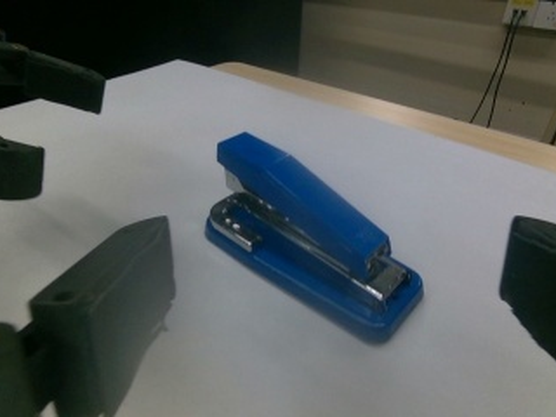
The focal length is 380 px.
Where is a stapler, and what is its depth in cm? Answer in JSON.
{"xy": [308, 235], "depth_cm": 19.5}
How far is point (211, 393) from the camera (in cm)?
16.1
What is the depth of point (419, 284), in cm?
19.5
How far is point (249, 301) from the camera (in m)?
0.20
